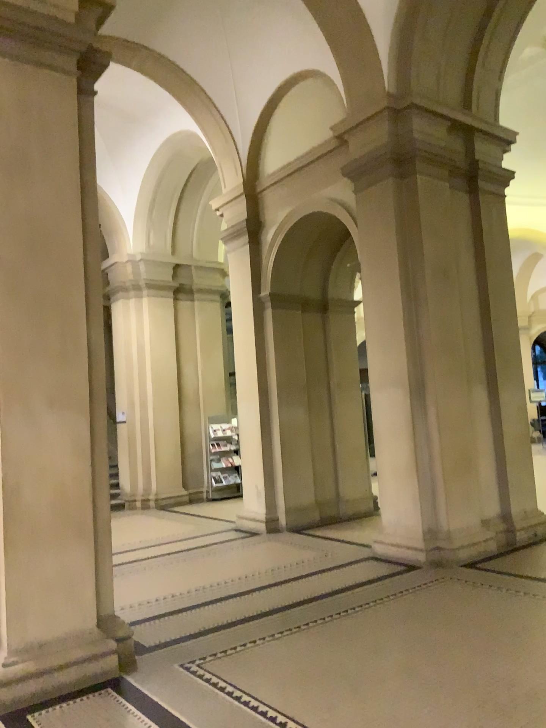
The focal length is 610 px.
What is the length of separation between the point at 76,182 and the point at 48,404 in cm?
148

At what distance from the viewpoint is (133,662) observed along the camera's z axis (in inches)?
151

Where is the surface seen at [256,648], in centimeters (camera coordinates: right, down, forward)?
(-10, 190, 394)

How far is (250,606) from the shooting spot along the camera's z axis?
4.79 meters

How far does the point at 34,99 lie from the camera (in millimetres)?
3932

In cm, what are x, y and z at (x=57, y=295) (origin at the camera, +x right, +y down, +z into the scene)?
(-137, -38, 385)

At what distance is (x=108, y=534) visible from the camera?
412 centimetres

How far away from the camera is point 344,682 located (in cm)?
338

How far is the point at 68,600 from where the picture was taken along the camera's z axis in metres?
3.73

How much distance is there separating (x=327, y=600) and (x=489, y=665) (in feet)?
5.20

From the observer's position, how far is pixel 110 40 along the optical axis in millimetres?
4371

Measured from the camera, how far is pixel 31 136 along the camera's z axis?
3.89 meters

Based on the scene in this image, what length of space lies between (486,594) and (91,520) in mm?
3095

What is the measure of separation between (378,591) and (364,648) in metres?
1.17

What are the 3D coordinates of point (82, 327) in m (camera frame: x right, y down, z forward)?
(-1.23, -0.19, 3.93)

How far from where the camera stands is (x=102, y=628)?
3.85 meters
